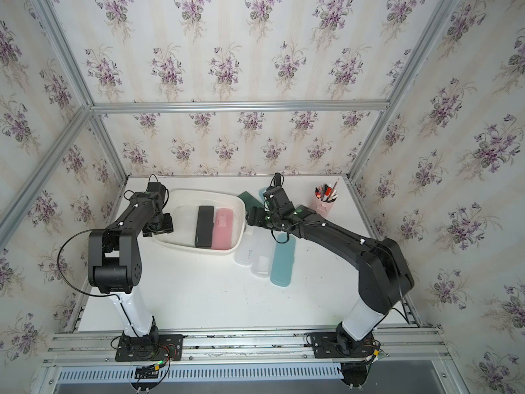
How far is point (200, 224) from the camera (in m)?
1.022
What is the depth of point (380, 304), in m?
0.469
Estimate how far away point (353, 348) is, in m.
0.654
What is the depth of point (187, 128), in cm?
106.0
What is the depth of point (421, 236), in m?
0.851
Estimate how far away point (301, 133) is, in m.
1.103
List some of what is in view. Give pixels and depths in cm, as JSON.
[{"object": "black pencil case", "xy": [204, 225], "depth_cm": 101.6}, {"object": "pink pencil case", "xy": [222, 222], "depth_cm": 103.8}, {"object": "aluminium rail frame", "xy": [208, 357], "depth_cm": 73.5}]
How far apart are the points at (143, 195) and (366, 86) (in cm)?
92.7
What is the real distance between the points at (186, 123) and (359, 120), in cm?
75.6
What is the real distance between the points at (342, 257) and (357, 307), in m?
0.140
